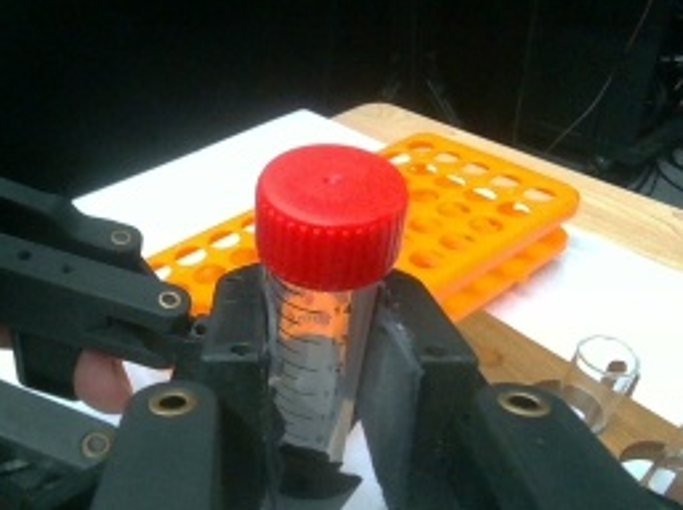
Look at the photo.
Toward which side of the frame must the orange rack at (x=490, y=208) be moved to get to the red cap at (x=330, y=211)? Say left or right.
Left
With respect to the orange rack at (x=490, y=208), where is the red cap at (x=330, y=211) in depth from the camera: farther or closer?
Closer
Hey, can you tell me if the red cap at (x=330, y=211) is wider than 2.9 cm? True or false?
False
